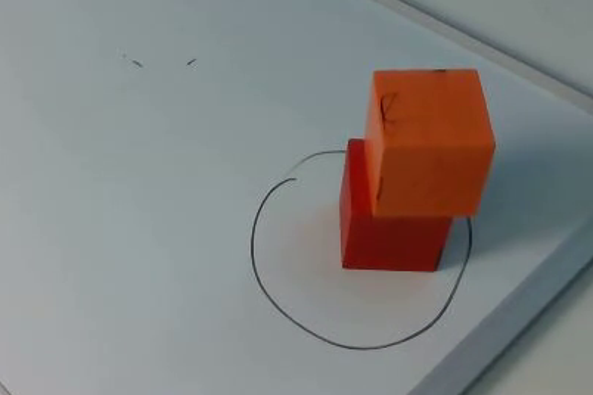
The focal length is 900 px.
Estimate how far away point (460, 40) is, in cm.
60.7
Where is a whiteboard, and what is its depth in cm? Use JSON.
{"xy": [49, 81], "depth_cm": 59.1}
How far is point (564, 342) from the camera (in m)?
0.46
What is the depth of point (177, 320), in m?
0.47
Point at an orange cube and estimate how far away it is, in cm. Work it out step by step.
Location: (429, 134)
Edge pixels: (430, 71), (430, 215)
Apparent span = 215 - 71 = 144 px
Real span ≈ 6.9 cm
Depth = focal length · real span / apparent span = 900 · 6.9 / 144 = 43.1 cm
